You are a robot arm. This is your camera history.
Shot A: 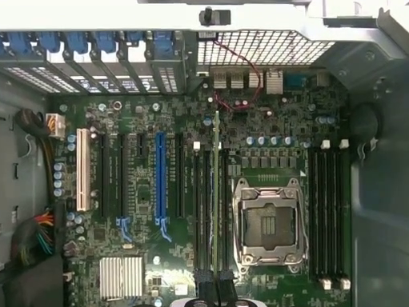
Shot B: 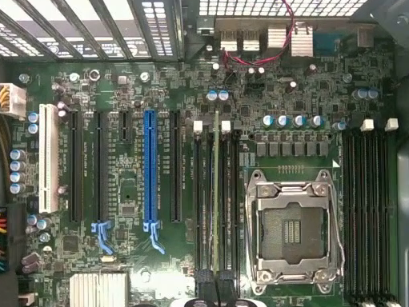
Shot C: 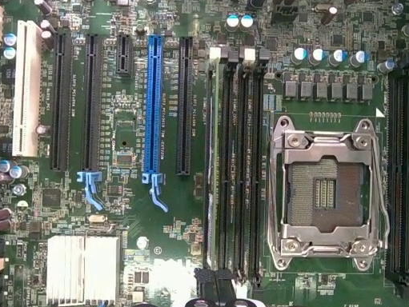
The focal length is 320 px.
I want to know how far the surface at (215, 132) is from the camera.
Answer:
0.210 meters
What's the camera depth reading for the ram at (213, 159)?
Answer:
0.210 meters
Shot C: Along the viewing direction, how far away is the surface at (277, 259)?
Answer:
0.210 meters
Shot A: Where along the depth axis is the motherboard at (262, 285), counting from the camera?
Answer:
0.339 meters
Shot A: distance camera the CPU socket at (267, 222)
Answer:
0.340 meters
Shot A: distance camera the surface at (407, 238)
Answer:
0.256 meters
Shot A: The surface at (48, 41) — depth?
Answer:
0.222 meters
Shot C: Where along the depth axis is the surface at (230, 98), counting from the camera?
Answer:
0.214 meters
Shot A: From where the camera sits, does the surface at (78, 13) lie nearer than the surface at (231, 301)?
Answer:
no
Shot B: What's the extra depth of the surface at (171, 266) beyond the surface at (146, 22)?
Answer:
0.062 meters
